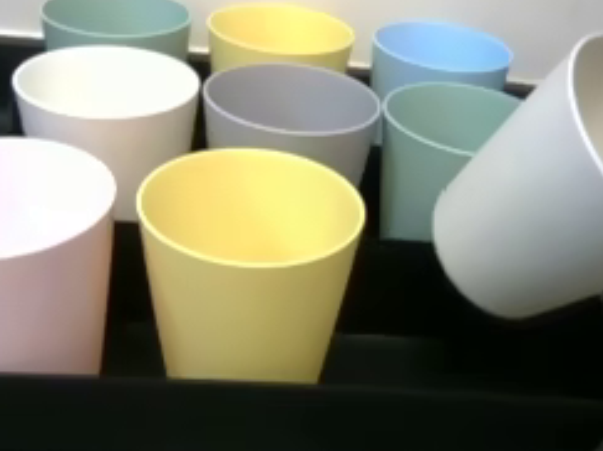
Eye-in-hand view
**Which way, left or right, should the yellow cup at (251, 211) be dragged across the image to reach the white cup at (549, 226)?
A: right
B: left**
A

**Compared with 4 centimetres, is the yellow cup at (251, 211) narrower?
A: No
B: Yes**
A

**what's the camera-frame offset from the white cup at (549, 226) to the black tray at (472, 400) (left/right, up/down, forward/back)?
A: left by 1.8 centimetres; up by 6.0 centimetres; forward by 3.5 centimetres
B: left by 1.8 centimetres; down by 6.0 centimetres; forward by 3.5 centimetres**
B

**For moving the yellow cup at (251, 211) to the black tray at (472, 400), state the direction in the image: up or down.
A: down
B: up**
A

